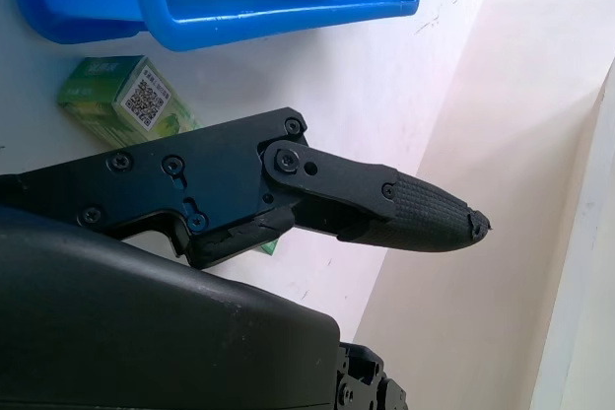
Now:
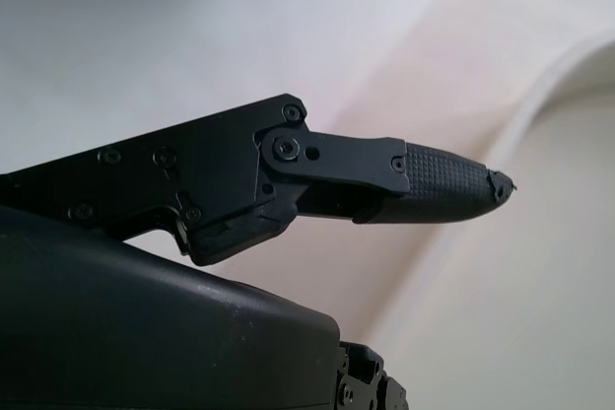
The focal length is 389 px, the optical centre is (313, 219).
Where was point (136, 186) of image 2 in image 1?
on the gripper
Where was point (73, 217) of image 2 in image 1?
on the gripper
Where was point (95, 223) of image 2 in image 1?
on the gripper
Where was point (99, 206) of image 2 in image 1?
on the gripper
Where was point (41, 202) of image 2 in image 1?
on the gripper
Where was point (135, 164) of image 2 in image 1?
on the gripper
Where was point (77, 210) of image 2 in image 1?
on the gripper
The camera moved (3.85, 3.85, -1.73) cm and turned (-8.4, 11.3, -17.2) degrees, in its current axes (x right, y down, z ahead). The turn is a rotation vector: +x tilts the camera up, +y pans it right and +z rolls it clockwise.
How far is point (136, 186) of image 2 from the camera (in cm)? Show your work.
In image 1: it moves with the camera, so can't triangulate
Estimated depth ≈ 7.2 cm
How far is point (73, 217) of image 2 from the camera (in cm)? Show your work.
In image 1: it moves with the camera, so can't triangulate
Estimated depth ≈ 6.7 cm
